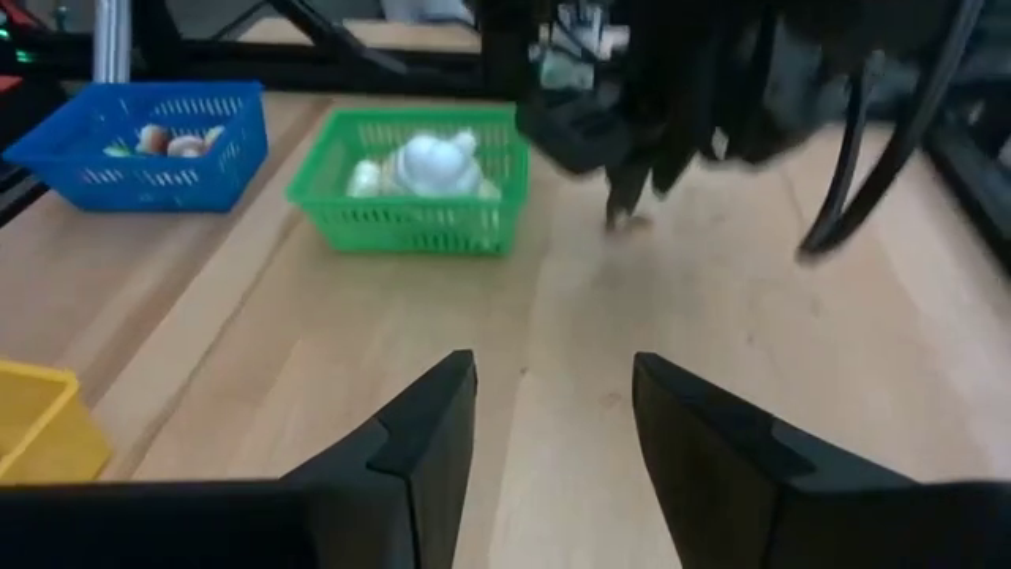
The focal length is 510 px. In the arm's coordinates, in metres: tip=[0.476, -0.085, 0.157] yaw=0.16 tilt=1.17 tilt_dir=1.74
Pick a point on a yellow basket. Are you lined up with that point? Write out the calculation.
Yellow basket: at (54, 448)
Where the gripper would land if lowered vertically: below the picture
Error right in the picture ≈ -0.214 m
Error up in the picture ≈ 0.046 m
Picture right, in the arm's axes = (cos(yaw), sin(yaw)) = (cos(0.16), sin(0.16)) = (0.987, 0.159)
Picture up, in the arm's axes = (-sin(yaw), cos(yaw)) = (-0.159, 0.987)
Move = error right * picture right + error up * picture up = -0.214 * (0.987, 0.159) + 0.046 * (-0.159, 0.987) = (-0.219, 0.011) m
New position = tip + move = (0.476, -0.085) + (-0.219, 0.011) = (0.257, -0.074) m
Length of the move = sqrt((-0.219)^2 + 0.011^2) = 0.219 m
Lined up (within 0.02 m)? 0.219 >= 0.02, so no
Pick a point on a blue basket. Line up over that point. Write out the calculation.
Blue basket: at (103, 182)
Where the gripper would land if lowered vertically: below the picture
Error right in the picture ≈ -0.315 m
Error up in the picture ≈ 0.258 m
Picture right, in the arm's axes = (cos(yaw), sin(yaw)) = (cos(0.16), sin(0.16)) = (0.987, 0.159)
Picture up, in the arm's axes = (-sin(yaw), cos(yaw)) = (-0.159, 0.987)
Move = error right * picture right + error up * picture up = -0.315 * (0.987, 0.159) + 0.258 * (-0.159, 0.987) = (-0.352, 0.205) m
New position = tip + move = (0.476, -0.085) + (-0.352, 0.205) = (0.124, 0.120) m
Length of the move = sqrt((-0.352)^2 + 0.205^2) = 0.407 m
Lined up before moving (within 0.02 m)? 0.407 >= 0.02, so no
